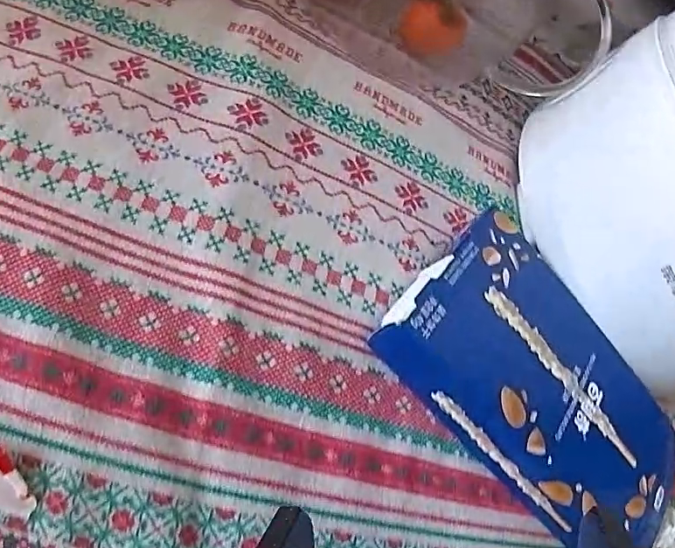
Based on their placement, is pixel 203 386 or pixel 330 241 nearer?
pixel 203 386

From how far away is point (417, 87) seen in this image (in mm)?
319

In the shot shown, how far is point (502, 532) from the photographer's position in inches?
9.17

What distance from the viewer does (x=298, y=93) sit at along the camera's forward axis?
27.3 centimetres

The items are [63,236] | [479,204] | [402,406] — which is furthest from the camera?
[479,204]

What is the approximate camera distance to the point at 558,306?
27.8cm

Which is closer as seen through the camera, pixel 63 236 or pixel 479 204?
pixel 63 236

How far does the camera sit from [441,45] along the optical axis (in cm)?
30.1

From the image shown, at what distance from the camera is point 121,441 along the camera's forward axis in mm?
176

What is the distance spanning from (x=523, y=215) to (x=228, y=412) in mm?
209

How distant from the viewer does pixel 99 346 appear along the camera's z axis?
0.607 feet

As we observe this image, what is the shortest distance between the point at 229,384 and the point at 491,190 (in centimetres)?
18.9

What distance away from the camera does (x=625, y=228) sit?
0.264 m

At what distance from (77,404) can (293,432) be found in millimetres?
81

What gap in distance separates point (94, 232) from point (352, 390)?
11.9cm

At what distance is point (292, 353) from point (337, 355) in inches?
0.80

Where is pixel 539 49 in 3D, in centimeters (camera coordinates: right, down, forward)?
(12.5, -15.6, 35.1)

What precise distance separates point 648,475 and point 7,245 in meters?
0.319

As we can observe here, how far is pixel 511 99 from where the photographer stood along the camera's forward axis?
1.202ft

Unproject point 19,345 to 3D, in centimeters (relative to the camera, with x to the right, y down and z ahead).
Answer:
(-10.7, 1.8, 17.1)

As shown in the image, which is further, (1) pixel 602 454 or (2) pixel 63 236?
(1) pixel 602 454

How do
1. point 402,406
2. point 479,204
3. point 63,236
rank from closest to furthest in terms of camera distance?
1. point 63,236
2. point 402,406
3. point 479,204

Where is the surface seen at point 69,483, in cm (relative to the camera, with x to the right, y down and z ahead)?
(-8.9, 6.1, 16.2)
